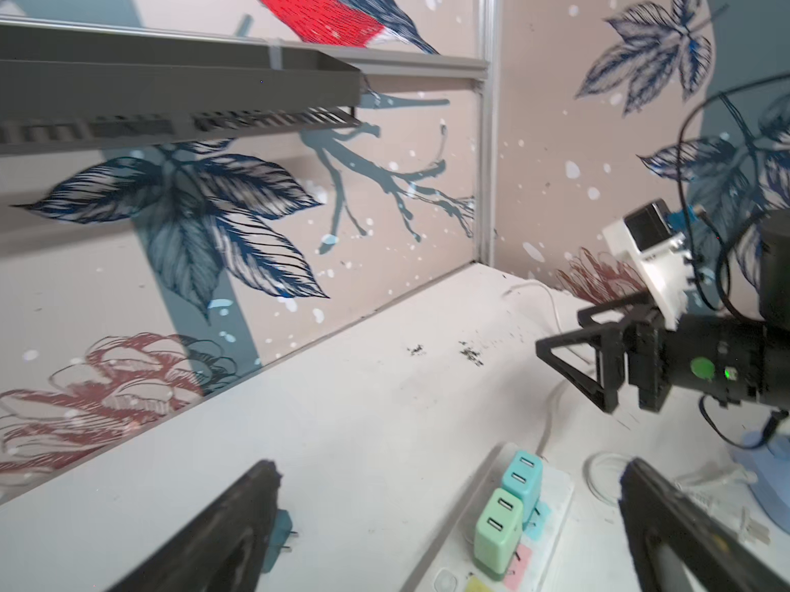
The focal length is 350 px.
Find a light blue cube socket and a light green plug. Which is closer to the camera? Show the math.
Light blue cube socket: at (522, 478), depth: about 29.8 cm
Light green plug: at (498, 524), depth: about 26.7 cm
Compare the depths: 26.7 < 29.8
Answer: light green plug
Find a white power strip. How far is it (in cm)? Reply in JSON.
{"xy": [450, 573], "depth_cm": 27.7}
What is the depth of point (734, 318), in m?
0.259
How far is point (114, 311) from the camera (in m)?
0.435
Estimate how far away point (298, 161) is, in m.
0.553
